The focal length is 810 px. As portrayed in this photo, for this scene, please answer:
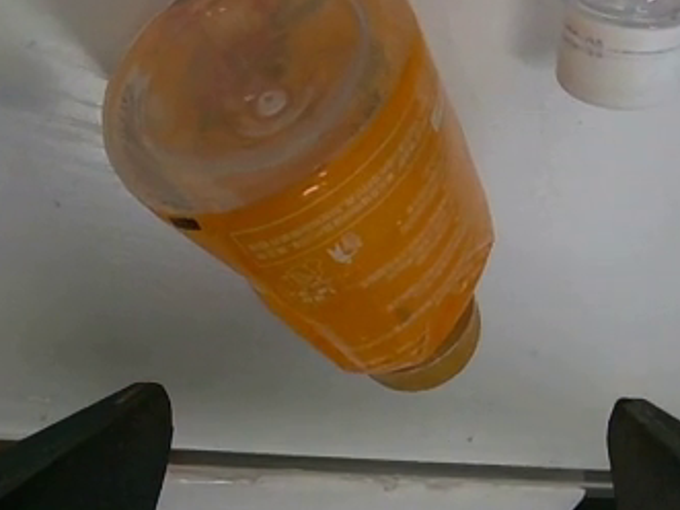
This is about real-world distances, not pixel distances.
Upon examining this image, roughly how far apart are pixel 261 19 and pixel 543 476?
0.279 meters

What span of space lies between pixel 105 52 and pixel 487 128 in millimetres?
105

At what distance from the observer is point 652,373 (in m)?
0.354

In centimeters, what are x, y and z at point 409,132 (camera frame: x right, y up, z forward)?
(1.2, 2.1, 14.3)

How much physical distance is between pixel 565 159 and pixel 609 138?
17mm

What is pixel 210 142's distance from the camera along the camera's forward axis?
148mm

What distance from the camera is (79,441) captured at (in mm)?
114

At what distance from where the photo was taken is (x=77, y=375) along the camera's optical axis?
8.87 inches

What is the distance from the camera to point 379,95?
13.9 centimetres

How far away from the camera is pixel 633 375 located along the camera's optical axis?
0.347 metres

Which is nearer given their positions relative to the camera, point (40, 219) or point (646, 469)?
point (646, 469)

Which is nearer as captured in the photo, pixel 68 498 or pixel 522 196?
pixel 68 498

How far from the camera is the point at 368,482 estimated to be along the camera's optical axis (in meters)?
0.305

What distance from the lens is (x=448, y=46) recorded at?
209 mm

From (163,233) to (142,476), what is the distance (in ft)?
0.274

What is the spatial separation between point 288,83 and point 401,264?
0.129ft

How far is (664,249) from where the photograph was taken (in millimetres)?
300

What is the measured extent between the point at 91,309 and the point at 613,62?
5.59 inches

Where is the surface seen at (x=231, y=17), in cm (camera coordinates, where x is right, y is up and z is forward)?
(-2.1, 4.6, 16.4)

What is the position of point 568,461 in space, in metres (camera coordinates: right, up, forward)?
(0.109, -0.098, 0.371)

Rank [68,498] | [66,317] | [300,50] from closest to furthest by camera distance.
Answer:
[68,498], [300,50], [66,317]

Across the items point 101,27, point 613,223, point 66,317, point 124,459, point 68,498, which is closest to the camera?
point 68,498
